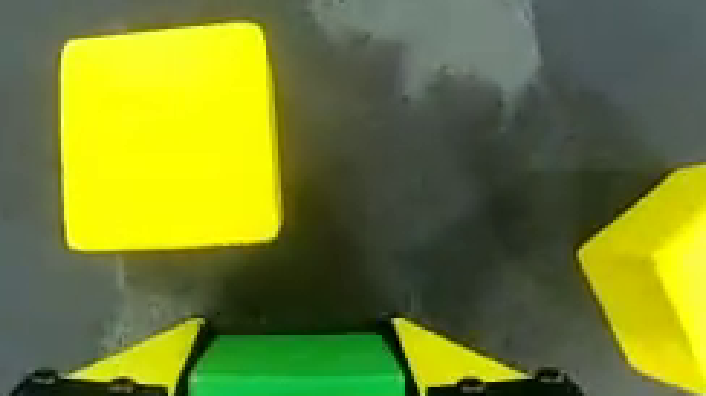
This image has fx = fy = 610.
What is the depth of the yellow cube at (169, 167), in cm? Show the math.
True size ≈ 2.9 cm
Edge pixels: (161, 31), (175, 247)
Apparent size = √((175 - 161)² + (247 - 31)²) = 216 px
Depth = focal length · true size / apparent size = 610 · 2.9 / 216 = 8.2 cm
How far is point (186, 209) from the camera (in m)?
0.077
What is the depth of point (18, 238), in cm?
10.3
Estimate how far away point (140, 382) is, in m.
0.080
